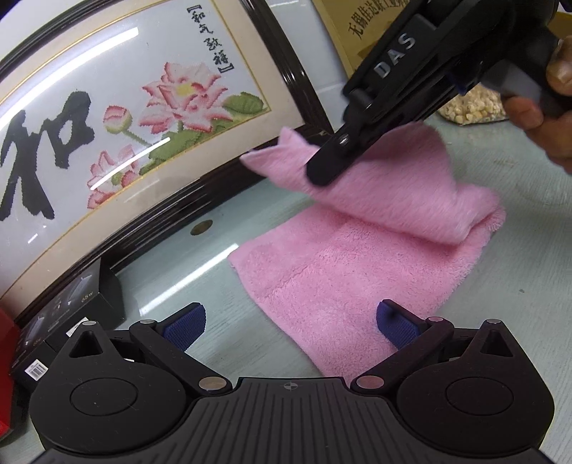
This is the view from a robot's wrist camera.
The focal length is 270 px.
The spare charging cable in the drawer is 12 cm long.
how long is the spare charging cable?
The spare charging cable is 12 cm long.
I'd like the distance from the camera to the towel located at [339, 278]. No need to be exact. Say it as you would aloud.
Nineteen centimetres
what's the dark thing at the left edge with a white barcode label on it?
a black box
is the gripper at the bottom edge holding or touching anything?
The gripper's black jaws appear to be touching the near edge of the pink cloth.
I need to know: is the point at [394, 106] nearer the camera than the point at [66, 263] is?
Yes
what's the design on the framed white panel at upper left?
pink lotus flowers with black calligraphy
